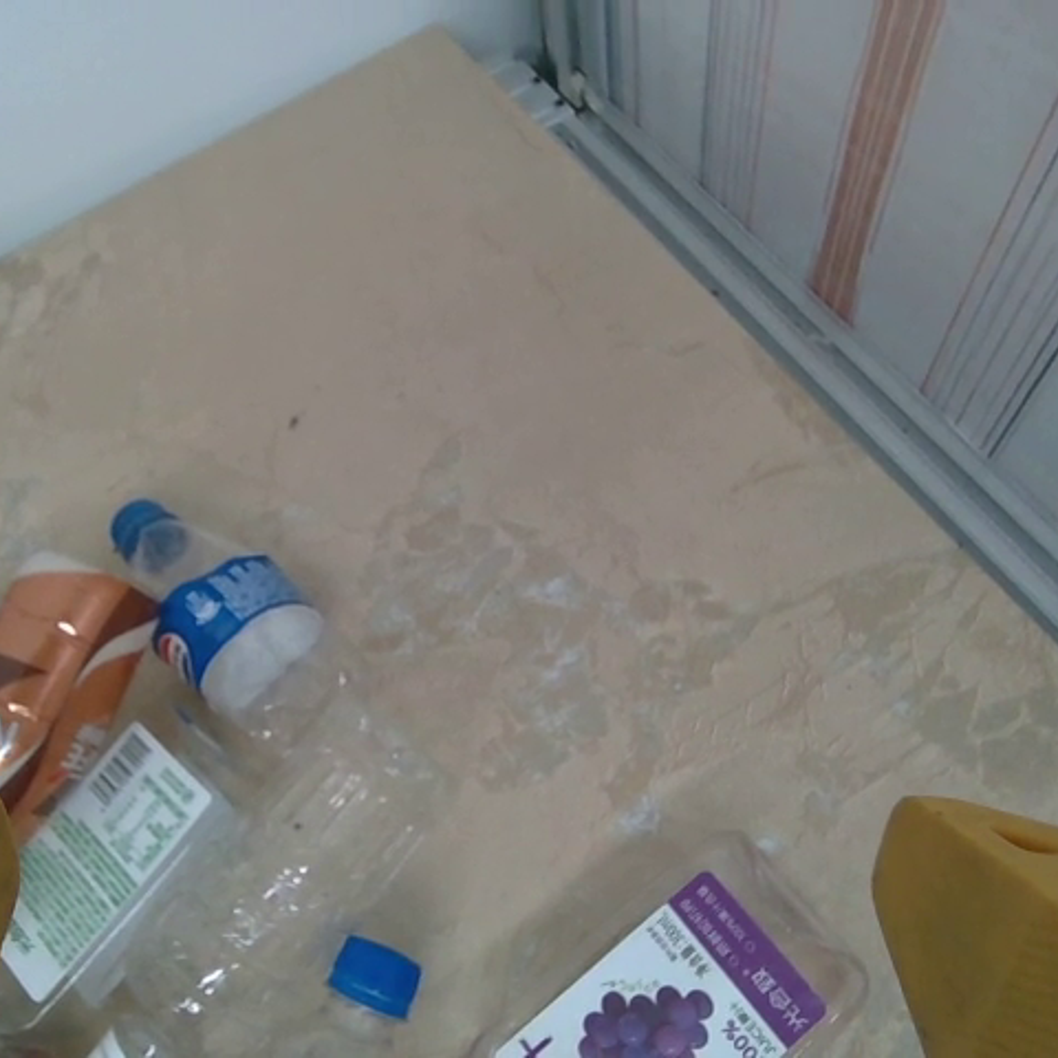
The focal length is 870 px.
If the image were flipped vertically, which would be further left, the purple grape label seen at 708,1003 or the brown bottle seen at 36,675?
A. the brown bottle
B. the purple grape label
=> A. the brown bottle
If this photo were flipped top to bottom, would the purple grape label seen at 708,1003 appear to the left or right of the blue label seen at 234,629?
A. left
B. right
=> B. right
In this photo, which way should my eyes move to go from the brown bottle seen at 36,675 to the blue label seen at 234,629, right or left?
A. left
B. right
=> B. right
